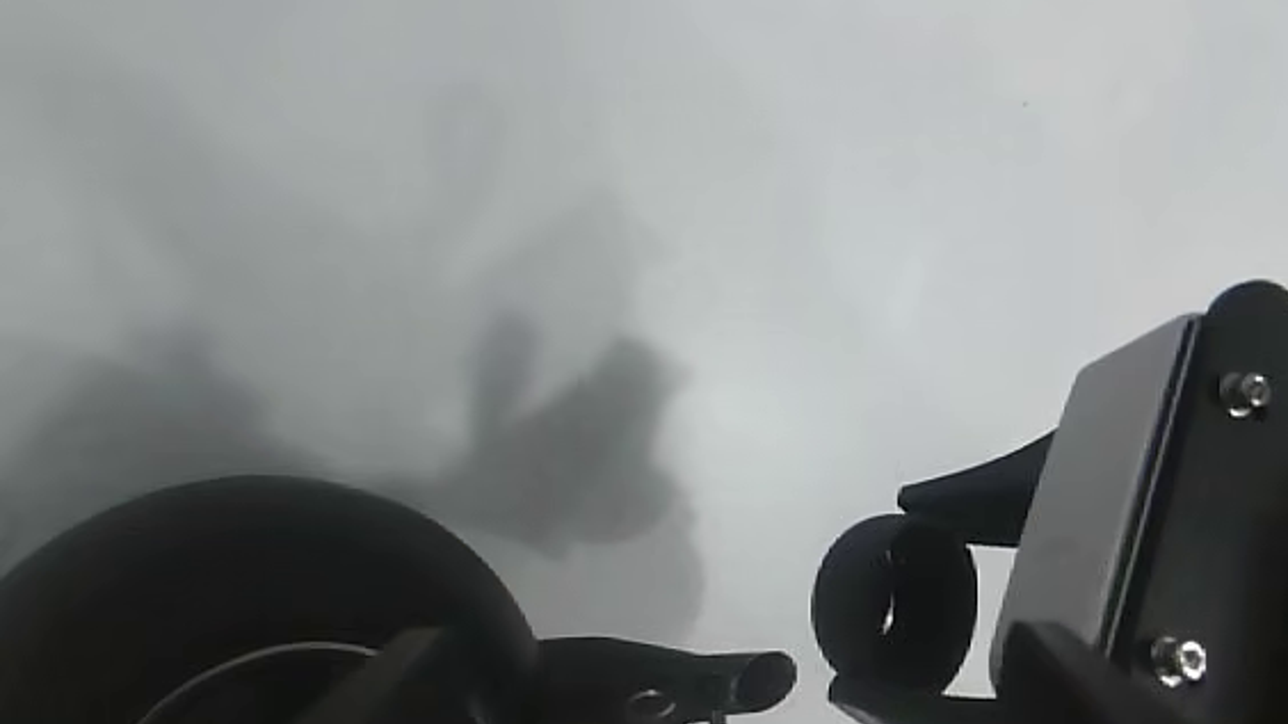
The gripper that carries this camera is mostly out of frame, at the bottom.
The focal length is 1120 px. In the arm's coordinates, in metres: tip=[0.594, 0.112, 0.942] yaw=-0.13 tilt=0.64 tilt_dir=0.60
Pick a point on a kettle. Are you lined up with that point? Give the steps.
Kettle: at (208, 645)
Spot straight below the gripper: (393, 580)
Error right in the image ≈ -0.036 m
Error up in the image ≈ -0.011 m
Image right, in the arm's axes = (cos(yaw), sin(yaw)) = (cos(-0.13), sin(-0.13)) = (0.992, -0.130)
Image up, in the arm's axes = (-sin(yaw), cos(yaw)) = (0.130, 0.992)
Move = error right × image right + error up × image up = -0.036 × (0.992, -0.130) + (-0.011) × (0.130, 0.992) = (-0.037, -0.006) m
Goal = tip + move = (0.594, 0.112) + (-0.037, -0.006) = (0.557, 0.106) m
Length of the move = √((-0.037)² + (-0.006)²) = 0.037 m
Lined up (within 0.02 m)? 0.037 ≥ 0.02, so no
